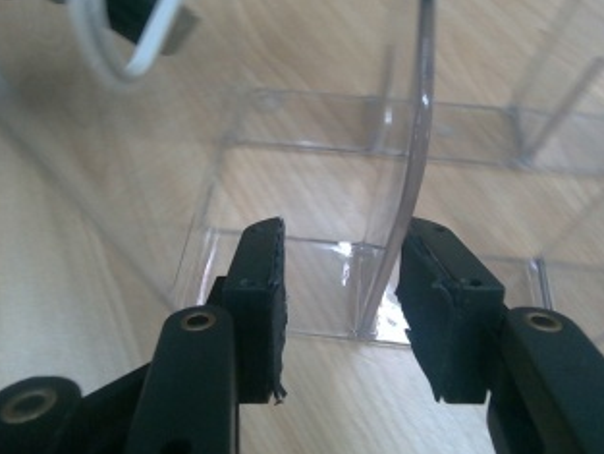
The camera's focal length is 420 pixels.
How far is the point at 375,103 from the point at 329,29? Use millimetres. My estimate is 72 millimetres.
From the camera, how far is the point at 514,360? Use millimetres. Depth: 64 millimetres.
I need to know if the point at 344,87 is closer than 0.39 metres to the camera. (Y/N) Y
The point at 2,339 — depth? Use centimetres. About 18.5 centimetres from the camera.
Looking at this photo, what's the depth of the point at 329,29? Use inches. Roughly 11.0 inches from the viewpoint.
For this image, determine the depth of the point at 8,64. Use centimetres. Estimated at 27.0 centimetres.
